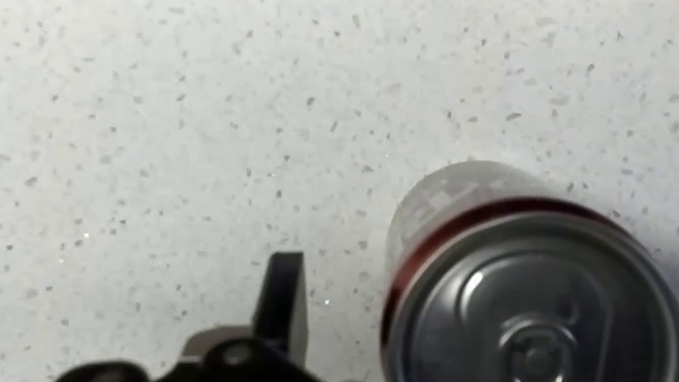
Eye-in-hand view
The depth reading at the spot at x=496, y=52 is 24.0 centimetres.
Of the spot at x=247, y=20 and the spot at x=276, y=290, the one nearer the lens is the spot at x=276, y=290.
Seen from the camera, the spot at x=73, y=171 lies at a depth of 25.1 centimetres.
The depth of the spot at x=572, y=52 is 23.8 centimetres.
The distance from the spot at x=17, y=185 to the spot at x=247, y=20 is 9.6 centimetres.
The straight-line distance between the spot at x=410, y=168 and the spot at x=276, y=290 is 11.5 centimetres.
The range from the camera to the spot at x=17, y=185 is 25.3 centimetres.
